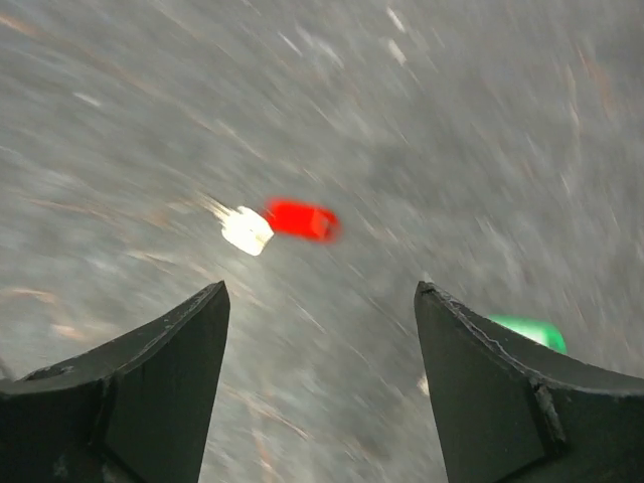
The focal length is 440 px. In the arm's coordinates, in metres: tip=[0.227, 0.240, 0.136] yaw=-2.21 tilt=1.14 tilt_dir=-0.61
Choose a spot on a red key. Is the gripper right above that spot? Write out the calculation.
Red key: at (297, 218)
Going straight down, the gripper lands at: (336, 318)
Offset right in the image ≈ -0.024 m
Offset up in the image ≈ 0.062 m
Image right, in the arm's axes = (cos(yaw), sin(yaw)) = (cos(-2.21), sin(-2.21)) = (-0.597, -0.803)
Image up, in the arm's axes = (-sin(yaw), cos(yaw)) = (0.803, -0.597)
Move = offset right × image right + offset up × image up = -0.024 × (-0.597, -0.803) + 0.062 × (0.803, -0.597) = (0.064, -0.018) m
New position = tip + move = (0.227, 0.240) + (0.064, -0.018) = (0.291, 0.222) m
Length of the move = √(0.064² + (-0.018)²) = 0.066 m
Lined up (within 0.02 m)? 0.066 ≥ 0.02, so no
